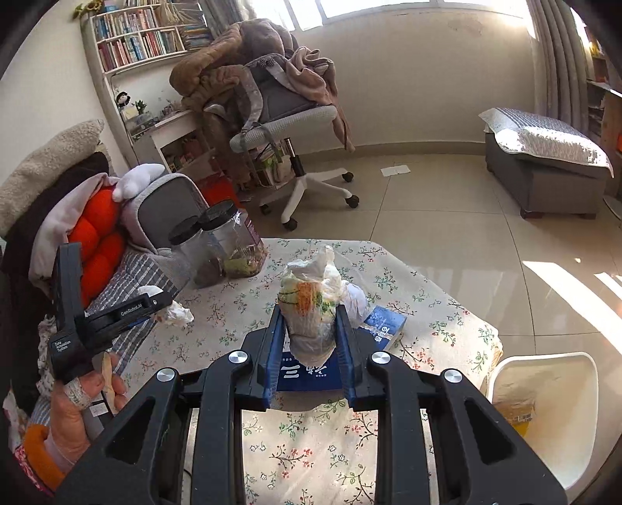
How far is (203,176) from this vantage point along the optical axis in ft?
4.792

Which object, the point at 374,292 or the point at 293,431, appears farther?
the point at 374,292

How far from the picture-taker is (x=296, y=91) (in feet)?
2.855

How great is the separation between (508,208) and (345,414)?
1.074 m

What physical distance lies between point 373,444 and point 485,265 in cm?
69.2

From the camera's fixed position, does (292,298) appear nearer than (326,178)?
Yes

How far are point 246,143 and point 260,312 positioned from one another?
699 millimetres

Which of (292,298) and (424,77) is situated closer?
(292,298)

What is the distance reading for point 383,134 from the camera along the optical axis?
1.511 metres

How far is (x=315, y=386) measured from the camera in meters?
0.265

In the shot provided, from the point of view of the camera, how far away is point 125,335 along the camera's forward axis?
432 millimetres

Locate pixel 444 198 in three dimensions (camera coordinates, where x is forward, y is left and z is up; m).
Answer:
(0.986, -0.625, 0.261)

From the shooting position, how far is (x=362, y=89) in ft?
4.373

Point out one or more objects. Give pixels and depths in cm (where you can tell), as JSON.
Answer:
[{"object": "office chair", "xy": [288, 128], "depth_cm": 85.2}, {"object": "white bin", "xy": [544, 404]}, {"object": "grey ottoman", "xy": [544, 171]}, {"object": "blue carton", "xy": [385, 324], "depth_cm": 32.5}]

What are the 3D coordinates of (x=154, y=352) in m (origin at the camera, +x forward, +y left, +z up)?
(0.428, 0.357, -0.225)

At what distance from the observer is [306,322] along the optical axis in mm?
109

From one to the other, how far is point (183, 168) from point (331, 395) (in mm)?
1443

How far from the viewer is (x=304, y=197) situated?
1.376m
